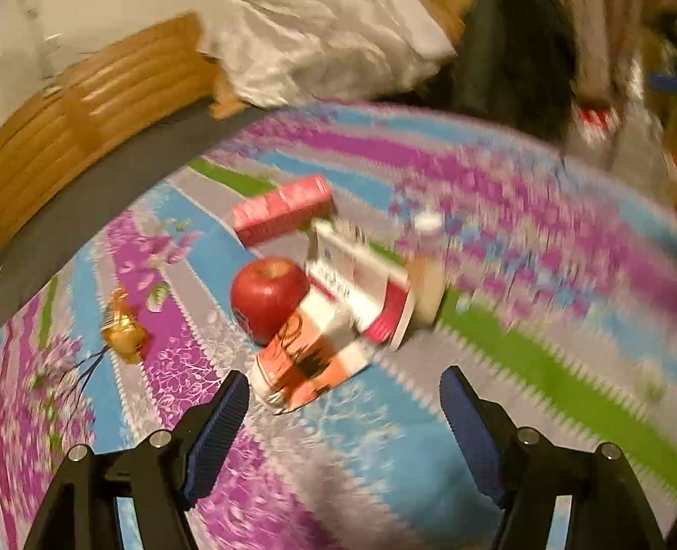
(1) what depth is point <276, 73> at
1. 25.1 centimeters 2. 90.9 centimeters 3. 172.9 centimeters 4. 47.8 centimeters
Solution: 2.
(2) Camera distance of the red apple at <269, 291>?
1. 15.4 centimeters 2. 25.7 centimeters
Solution: 2.
(3) Say the depth of the purple-blue-green striped floral bedspread at <521, 276>.
1. 26.9 centimeters 2. 41.2 centimeters 3. 63.2 centimeters 4. 97.0 centimeters
Solution: 1.
(4) What's the depth to point <572, 101>?
1. 61.8 centimeters 2. 95.0 centimeters
Solution: 2.
(5) Check: point <456, 283> nearer than 17 centimeters to camera?
1. Yes 2. No
Solution: 2.
